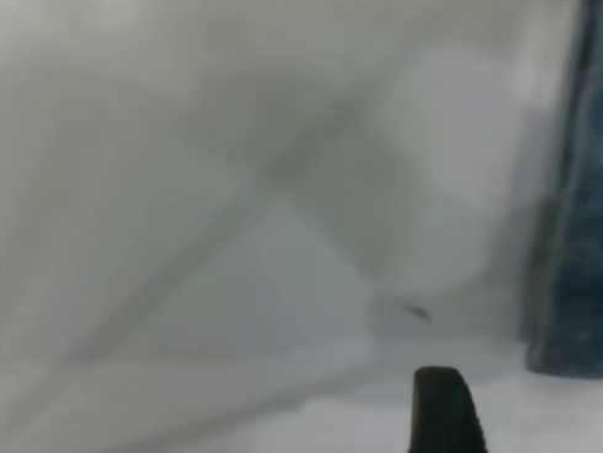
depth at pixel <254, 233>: 0.133 m
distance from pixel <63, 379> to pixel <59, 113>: 0.052 m
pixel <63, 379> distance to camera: 0.142 m
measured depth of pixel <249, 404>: 0.149 m
